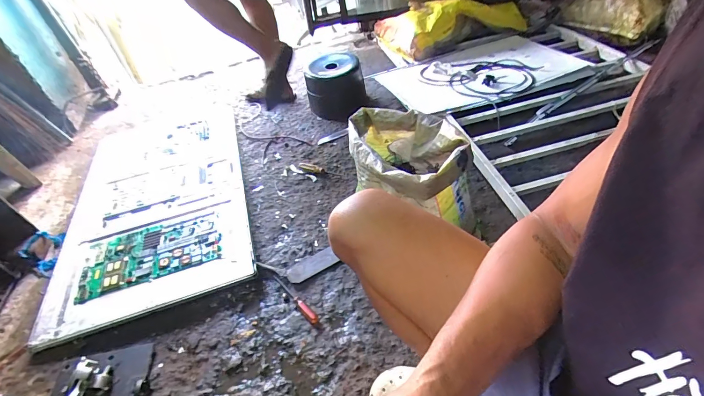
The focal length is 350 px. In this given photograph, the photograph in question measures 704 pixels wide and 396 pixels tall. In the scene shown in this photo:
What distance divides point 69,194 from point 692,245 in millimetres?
1629

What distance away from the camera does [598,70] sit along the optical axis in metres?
1.244

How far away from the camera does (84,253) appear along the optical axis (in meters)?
1.029

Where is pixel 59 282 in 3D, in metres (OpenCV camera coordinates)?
(-0.818, 0.236, 0.969)

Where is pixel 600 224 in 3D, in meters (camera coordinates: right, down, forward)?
(0.197, 0.021, 0.275)

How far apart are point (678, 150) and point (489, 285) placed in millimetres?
187

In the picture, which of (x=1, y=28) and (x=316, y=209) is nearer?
(x=316, y=209)

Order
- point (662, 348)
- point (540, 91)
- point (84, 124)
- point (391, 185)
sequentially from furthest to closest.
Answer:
point (84, 124) > point (540, 91) > point (391, 185) > point (662, 348)

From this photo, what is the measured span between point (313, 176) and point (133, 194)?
0.635 metres

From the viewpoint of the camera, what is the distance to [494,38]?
1562mm

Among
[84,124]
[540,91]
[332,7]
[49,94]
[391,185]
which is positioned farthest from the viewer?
[332,7]

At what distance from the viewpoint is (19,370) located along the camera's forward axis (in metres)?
0.829

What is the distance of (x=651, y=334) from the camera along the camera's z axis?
0.261 metres

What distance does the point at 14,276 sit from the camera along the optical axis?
99.8 cm

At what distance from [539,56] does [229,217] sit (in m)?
1.331

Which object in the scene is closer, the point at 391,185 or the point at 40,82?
the point at 391,185

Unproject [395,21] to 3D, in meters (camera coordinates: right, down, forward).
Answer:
(0.193, -0.787, 1.549)

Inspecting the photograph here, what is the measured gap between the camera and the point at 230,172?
1235 mm

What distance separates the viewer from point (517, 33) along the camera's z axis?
156.1 cm

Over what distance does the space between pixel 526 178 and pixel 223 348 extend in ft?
3.095

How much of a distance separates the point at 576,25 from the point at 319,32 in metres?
1.254

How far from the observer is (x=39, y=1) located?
1.551 metres

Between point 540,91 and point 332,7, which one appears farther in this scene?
point 332,7
